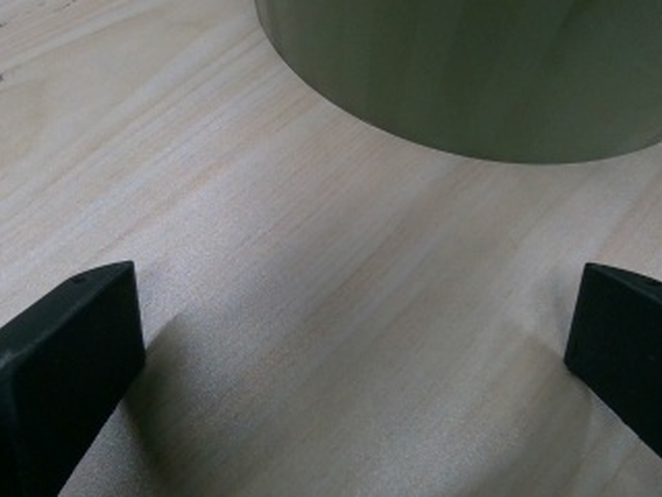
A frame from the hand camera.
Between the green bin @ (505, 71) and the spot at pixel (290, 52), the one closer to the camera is the green bin @ (505, 71).
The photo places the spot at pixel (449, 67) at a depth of 0.098 m.
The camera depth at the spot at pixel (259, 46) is 0.141 m.
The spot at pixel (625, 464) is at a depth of 0.091 m.
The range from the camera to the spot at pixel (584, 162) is 0.124 m.
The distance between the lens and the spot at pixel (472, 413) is 0.094 m.
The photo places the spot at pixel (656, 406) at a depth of 0.071 m.
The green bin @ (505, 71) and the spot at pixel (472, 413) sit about 0.071 m from each other.
